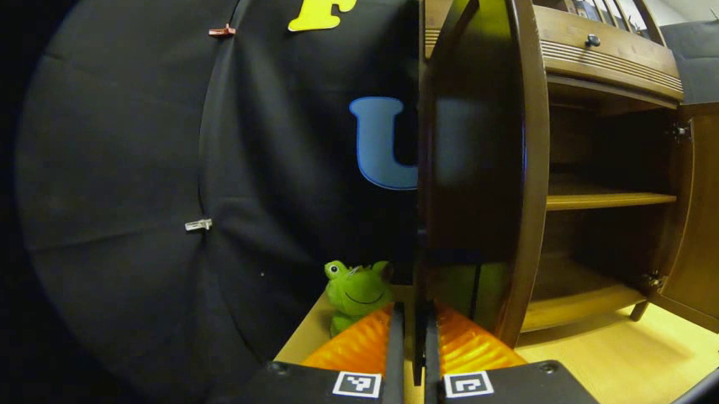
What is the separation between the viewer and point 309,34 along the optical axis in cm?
69.0

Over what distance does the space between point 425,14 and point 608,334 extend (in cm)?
86.4

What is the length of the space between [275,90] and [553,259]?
1047 millimetres

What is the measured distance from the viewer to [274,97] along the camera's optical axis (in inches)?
29.35

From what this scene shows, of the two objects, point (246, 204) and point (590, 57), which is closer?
point (590, 57)

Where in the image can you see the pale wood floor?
(631, 359)

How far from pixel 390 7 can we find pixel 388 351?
95.7 centimetres

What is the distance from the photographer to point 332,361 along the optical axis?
0.084 m

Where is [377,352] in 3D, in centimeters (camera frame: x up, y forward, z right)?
(-6.7, 9.0, 0.4)

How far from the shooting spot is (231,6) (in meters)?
0.619

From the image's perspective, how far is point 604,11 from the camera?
0.320m

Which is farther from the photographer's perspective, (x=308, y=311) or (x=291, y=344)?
(x=308, y=311)

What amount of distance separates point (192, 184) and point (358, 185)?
51.6cm

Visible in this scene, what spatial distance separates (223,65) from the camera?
69.3 cm

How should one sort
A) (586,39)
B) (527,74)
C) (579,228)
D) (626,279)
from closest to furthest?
(527,74)
(586,39)
(626,279)
(579,228)

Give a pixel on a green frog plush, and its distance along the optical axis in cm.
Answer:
(355, 289), 49.8 cm

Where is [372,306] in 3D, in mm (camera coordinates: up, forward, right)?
(-234, 496, 17)

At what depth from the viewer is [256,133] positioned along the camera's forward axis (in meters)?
0.774

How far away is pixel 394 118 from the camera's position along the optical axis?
72.4 centimetres
